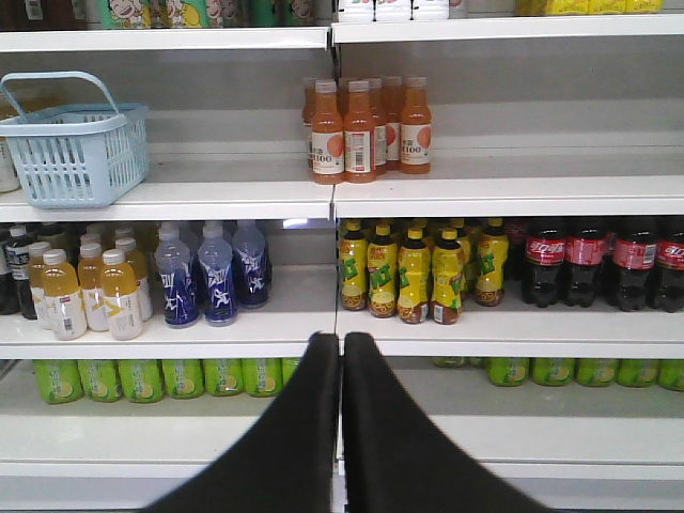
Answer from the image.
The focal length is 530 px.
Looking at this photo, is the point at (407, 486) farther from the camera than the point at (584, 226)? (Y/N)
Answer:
N
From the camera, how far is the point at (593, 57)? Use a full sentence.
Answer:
The camera is separated from the point at (593, 57) by 1178 mm.
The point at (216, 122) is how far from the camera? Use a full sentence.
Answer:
The distance from the camera to the point at (216, 122) is 1261 mm.
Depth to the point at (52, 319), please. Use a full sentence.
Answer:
Seen from the camera, the point at (52, 319) lies at a depth of 1063 mm.
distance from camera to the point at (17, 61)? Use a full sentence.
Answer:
The distance from the camera to the point at (17, 61) comes out to 1222 mm.
